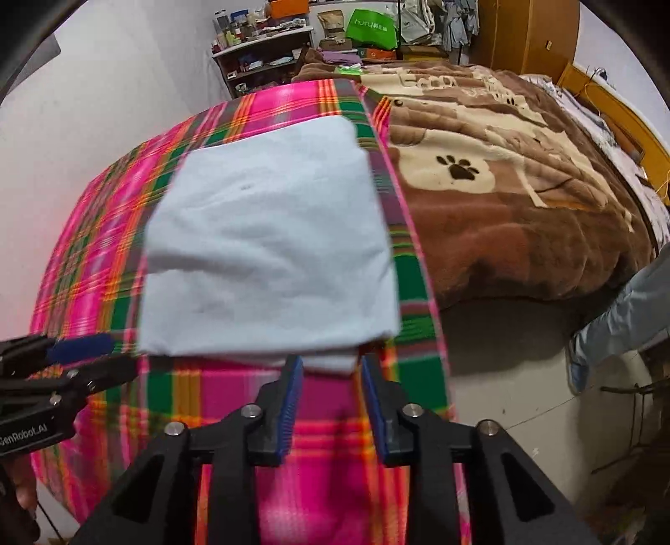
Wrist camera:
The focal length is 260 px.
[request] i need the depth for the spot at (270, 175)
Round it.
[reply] It's 20 cm away.
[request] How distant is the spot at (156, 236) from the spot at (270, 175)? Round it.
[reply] Looks like 12 cm.
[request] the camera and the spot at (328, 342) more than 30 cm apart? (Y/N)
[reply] N
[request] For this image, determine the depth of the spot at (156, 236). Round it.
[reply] 18 cm.
